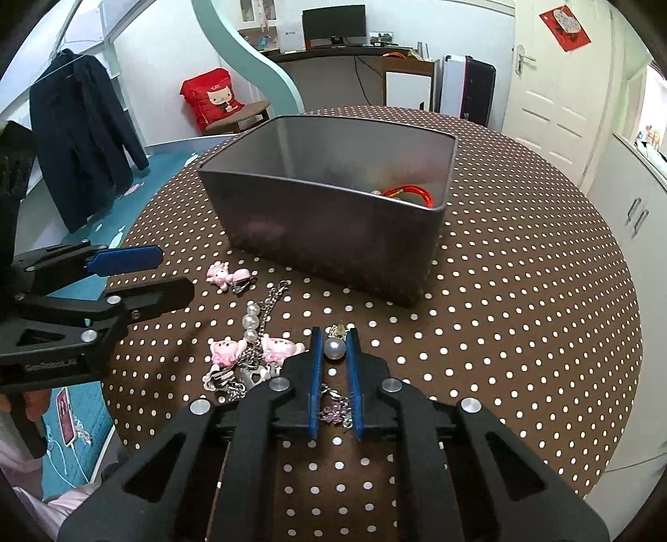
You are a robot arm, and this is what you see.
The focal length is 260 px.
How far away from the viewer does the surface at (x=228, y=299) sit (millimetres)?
156 mm, roughly.
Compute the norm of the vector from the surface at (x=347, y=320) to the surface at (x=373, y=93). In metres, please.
That's roughly 2.286 m.
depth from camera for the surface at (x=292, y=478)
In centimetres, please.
About 8.9 cm.
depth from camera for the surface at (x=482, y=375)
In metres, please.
Somewhere near 0.112 m.
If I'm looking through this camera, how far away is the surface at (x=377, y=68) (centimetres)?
Roughly 159.0 cm.
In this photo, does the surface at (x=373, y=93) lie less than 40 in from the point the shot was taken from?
no
